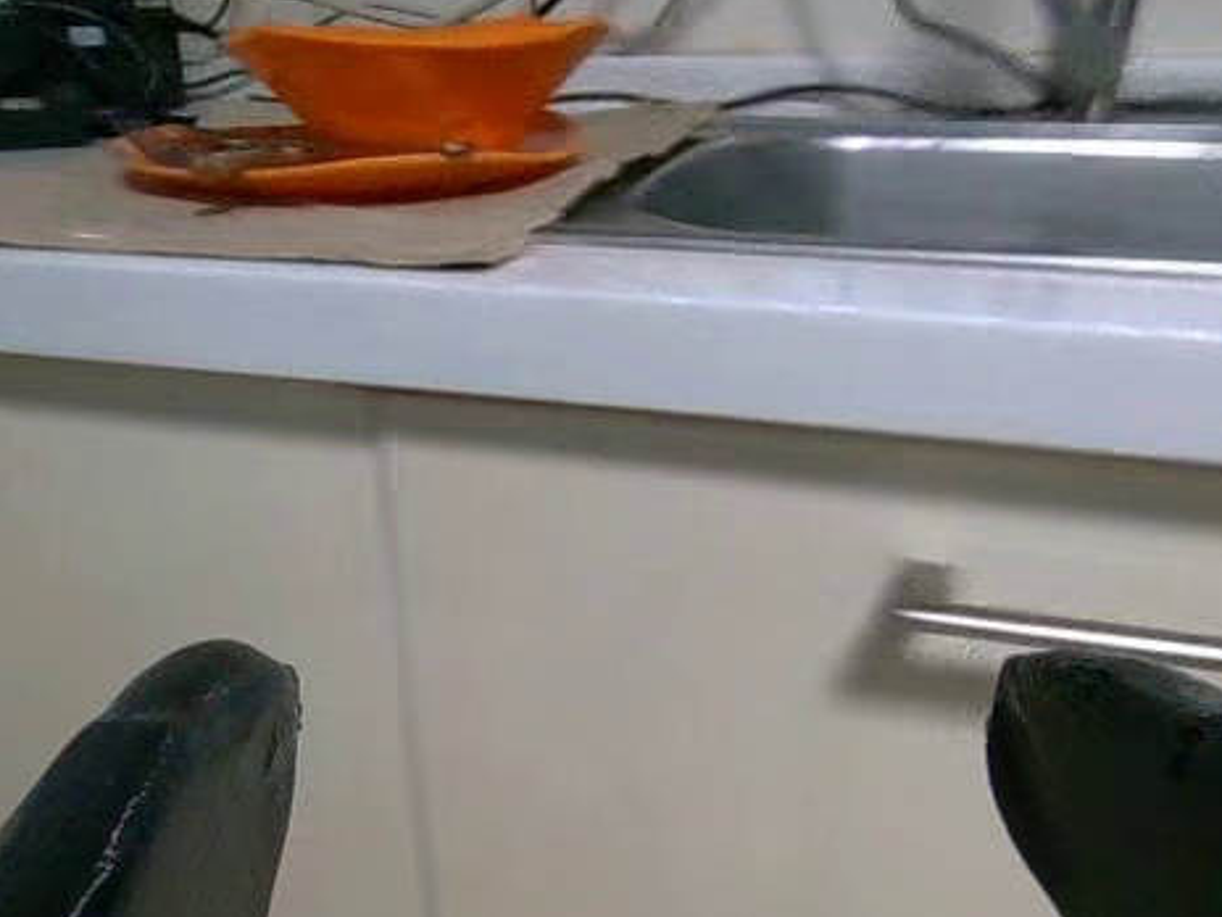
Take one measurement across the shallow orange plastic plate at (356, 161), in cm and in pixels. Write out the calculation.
Physical size ≈ 21.5 cm
Opposite edges: (128, 169), (581, 154)
Apparent size = √((581 - 128)² + (169 - 154)²) = 453 px
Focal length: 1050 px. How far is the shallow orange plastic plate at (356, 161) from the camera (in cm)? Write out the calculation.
Depth = focal length × physical size / apparent size = 1050 × 21.5 / 453 = 49.8 cm
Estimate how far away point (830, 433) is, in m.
0.322
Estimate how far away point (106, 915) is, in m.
0.061
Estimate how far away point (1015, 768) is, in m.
0.099
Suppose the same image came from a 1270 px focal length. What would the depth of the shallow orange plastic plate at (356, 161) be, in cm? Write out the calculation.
Depth = focal length × physical size / apparent size = 1270 × 21.5 / 453 = 60.3 cm
